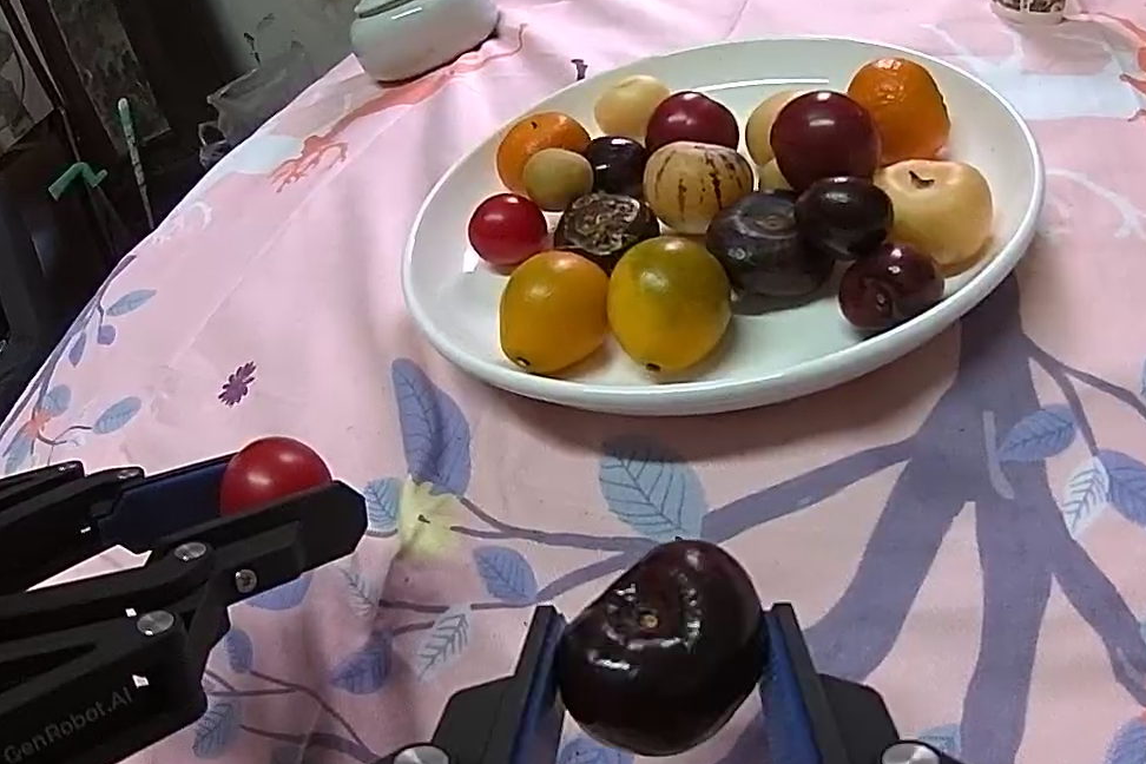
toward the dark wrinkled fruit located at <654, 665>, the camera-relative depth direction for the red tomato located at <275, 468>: closer
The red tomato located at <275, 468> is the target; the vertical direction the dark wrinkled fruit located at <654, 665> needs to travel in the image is up.
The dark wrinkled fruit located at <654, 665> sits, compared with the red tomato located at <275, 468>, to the right in the photo.
